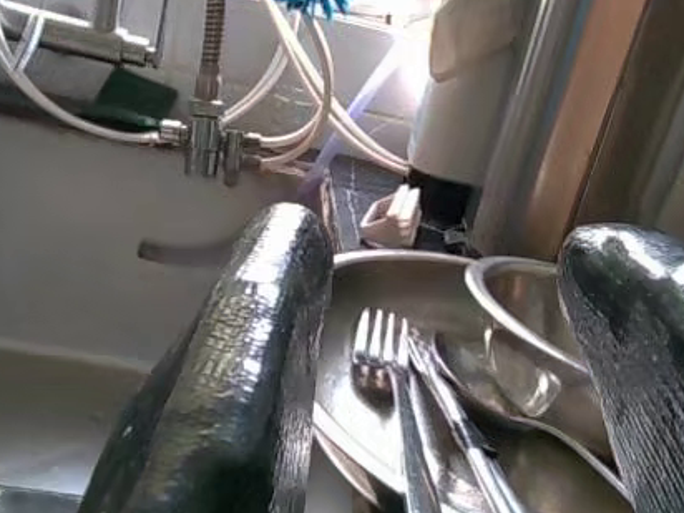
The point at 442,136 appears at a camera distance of 50.0 centimetres.
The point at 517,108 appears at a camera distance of 40.6 centimetres.
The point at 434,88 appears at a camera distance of 49.1 centimetres.
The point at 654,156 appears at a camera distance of 38.8 centimetres.
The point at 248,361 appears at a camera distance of 6.3 centimetres.
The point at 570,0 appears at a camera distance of 37.3 centimetres.
